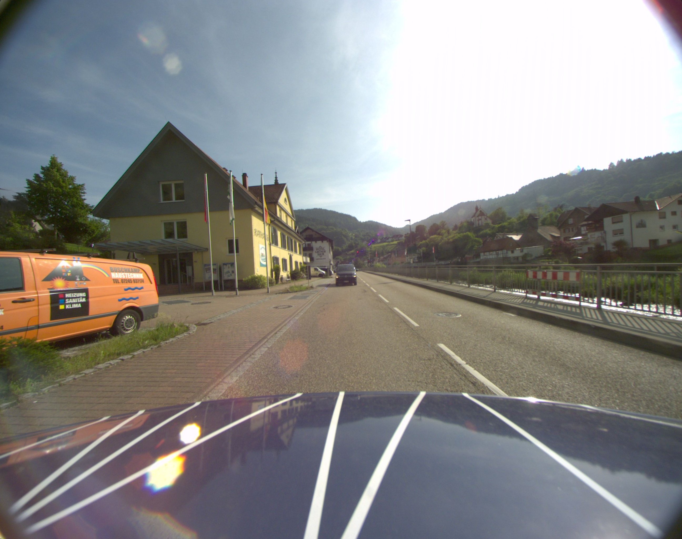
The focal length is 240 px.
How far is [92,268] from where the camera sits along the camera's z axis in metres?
5.09

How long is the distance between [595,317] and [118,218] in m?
29.2

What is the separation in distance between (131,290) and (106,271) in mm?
686

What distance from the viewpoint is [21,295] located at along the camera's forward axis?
3928 millimetres

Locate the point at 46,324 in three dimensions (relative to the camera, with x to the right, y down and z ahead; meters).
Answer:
(-5.11, 0.91, 4.14)

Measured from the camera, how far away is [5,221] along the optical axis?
71.1ft

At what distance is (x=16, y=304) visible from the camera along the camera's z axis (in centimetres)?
384

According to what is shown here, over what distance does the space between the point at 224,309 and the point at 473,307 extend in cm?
1031

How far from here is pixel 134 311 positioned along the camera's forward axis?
5.90m

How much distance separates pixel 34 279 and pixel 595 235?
8012 cm

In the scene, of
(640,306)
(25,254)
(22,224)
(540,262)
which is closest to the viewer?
(640,306)

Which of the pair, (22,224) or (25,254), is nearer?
(25,254)

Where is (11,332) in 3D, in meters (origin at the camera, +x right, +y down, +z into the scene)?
(-5.17, 0.94, 3.75)

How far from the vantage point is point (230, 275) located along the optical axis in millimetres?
18953

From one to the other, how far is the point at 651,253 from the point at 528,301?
5764 cm

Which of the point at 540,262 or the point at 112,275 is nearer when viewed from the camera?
the point at 112,275

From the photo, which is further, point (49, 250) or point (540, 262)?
point (540, 262)

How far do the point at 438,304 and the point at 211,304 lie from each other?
1098 cm

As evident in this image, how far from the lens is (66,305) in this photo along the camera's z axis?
447cm

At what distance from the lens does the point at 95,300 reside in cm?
500

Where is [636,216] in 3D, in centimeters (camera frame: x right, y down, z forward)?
(5689, -1081, 4629)

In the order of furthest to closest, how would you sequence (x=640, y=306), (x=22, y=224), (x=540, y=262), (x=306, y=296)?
(x=540, y=262) → (x=22, y=224) → (x=306, y=296) → (x=640, y=306)

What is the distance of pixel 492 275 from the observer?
11069mm
